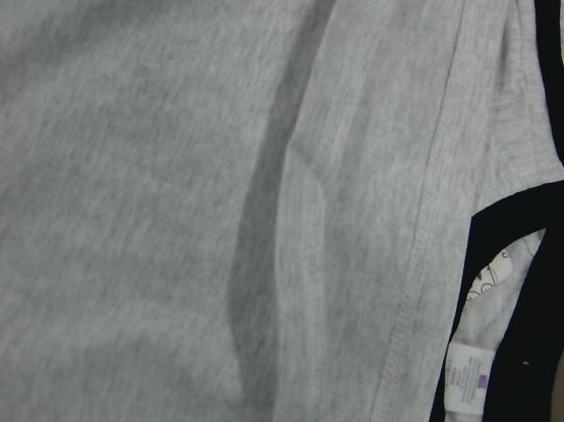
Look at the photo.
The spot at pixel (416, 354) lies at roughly 18.1 cm from the camera.
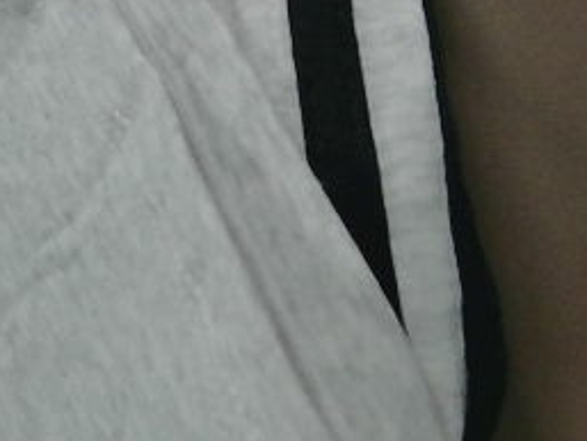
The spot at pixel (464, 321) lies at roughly 21.2 cm from the camera.
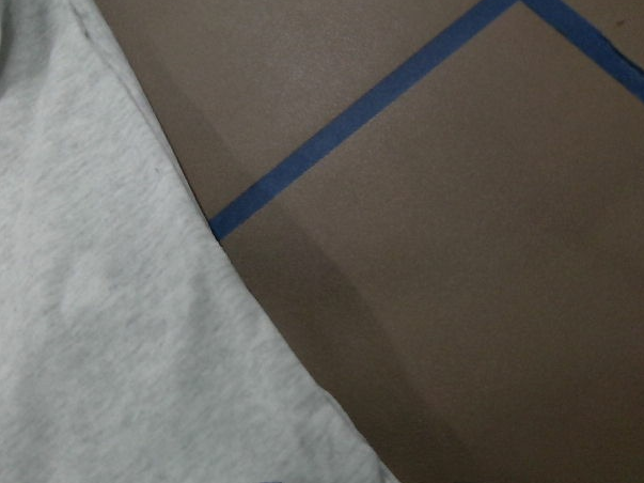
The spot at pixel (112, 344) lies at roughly 18.7 cm from the camera.
